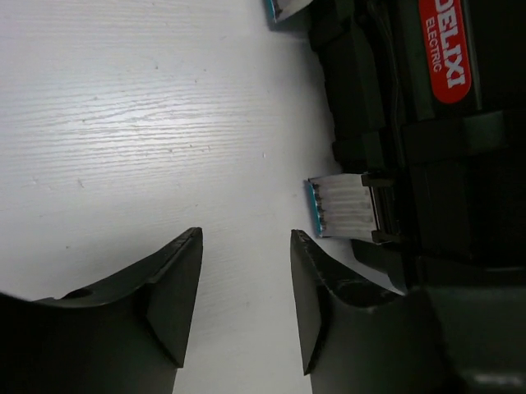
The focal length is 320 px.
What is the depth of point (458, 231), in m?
0.225
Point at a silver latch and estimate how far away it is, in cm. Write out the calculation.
Location: (345, 208)
Opposite edges: (336, 175), (345, 237)
Size in the image = sqrt((345 - 336)^2 + (237 - 175)^2) = 63 px
True size: about 6.2 cm
Depth = focal length * true size / size in the image = 320 * 6.2 / 63 = 31.5 cm
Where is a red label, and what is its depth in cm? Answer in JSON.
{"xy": [444, 49], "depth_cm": 20.6}
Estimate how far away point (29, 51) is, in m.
0.245
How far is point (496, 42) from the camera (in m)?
0.187
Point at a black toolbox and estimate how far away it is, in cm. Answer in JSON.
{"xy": [460, 164], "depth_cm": 21.2}
